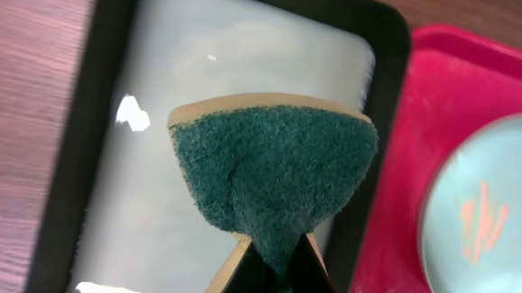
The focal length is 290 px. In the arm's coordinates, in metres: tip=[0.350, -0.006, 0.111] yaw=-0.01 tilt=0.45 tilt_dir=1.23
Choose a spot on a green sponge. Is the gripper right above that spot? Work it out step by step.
Green sponge: pixel (273, 163)
Spot straight below the gripper: (278, 249)
Offset right in the picture ≈ -0.003 m
Offset up in the picture ≈ 0.029 m
Picture right, in the arm's axes = (cos(yaw), sin(yaw)) = (cos(-0.01), sin(-0.01)) = (1.000, -0.010)
Picture up, in the arm's axes = (-sin(yaw), cos(yaw)) = (0.010, 1.000)
Move = offset right × picture right + offset up × picture up = -0.003 × (1.000, -0.010) + 0.029 × (0.010, 1.000) = (-0.003, 0.029) m
Goal = tip + move = (0.350, -0.006) + (-0.003, 0.029) = (0.347, 0.023) m
Length of the move = √((-0.003)² + 0.029²) = 0.029 m
Lined up (within 0.02 m)? 0.029 ≥ 0.02, so no
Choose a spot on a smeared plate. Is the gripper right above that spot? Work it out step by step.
Smeared plate: pixel (498, 207)
Spot straight below the gripper: (278, 249)
Offset right in the picture ≈ 0.208 m
Offset up in the picture ≈ -0.022 m (measured in the arm's xy plane; from this camera angle, the point appears above the landing spot)
Picture right, in the arm's axes = (cos(yaw), sin(yaw)) = (cos(-0.01), sin(-0.01)) = (1.000, -0.010)
Picture up, in the arm's axes = (-sin(yaw), cos(yaw)) = (0.010, 1.000)
Move = offset right × picture right + offset up × picture up = 0.208 × (1.000, -0.010) + (-0.022) × (0.010, 1.000) = (0.208, -0.024) m
Goal = tip + move = (0.350, -0.006) + (0.208, -0.024) = (0.558, -0.030) m
Length of the move = √(0.208² + (-0.024)²) = 0.209 m
Lined up (within 0.02 m)? 0.209 ≥ 0.02, so no
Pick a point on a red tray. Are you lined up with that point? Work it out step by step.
Red tray: pixel (416, 109)
Spot straight below the gripper: (278, 249)
Offset right in the picture ≈ 0.128 m
Offset up in the picture ≈ 0.060 m
Picture right, in the arm's axes = (cos(yaw), sin(yaw)) = (cos(-0.01), sin(-0.01)) = (1.000, -0.010)
Picture up, in the arm's axes = (-sin(yaw), cos(yaw)) = (0.010, 1.000)
Move = offset right × picture right + offset up × picture up = 0.128 × (1.000, -0.010) + 0.060 × (0.010, 1.000) = (0.129, 0.059) m
Goal = tip + move = (0.350, -0.006) + (0.129, 0.059) = (0.479, 0.053) m
Length of the move = √(0.129² + 0.059²) = 0.142 m
Lined up (within 0.02 m)? 0.142 ≥ 0.02, so no
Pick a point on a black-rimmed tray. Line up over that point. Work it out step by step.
Black-rimmed tray: pixel (147, 82)
Spot straight below the gripper: (278, 249)
Offset right in the picture ≈ -0.075 m
Offset up in the picture ≈ 0.074 m
Picture right, in the arm's axes = (cos(yaw), sin(yaw)) = (cos(-0.01), sin(-0.01)) = (1.000, -0.010)
Picture up, in the arm's axes = (-sin(yaw), cos(yaw)) = (0.010, 1.000)
Move = offset right × picture right + offset up × picture up = -0.075 × (1.000, -0.010) + 0.074 × (0.010, 1.000) = (-0.074, 0.075) m
Goal = tip + move = (0.350, -0.006) + (-0.074, 0.075) = (0.276, 0.069) m
Length of the move = √((-0.074)² + 0.075²) = 0.105 m
Already lined up (within 0.02 m)? 0.105 ≥ 0.02, so no
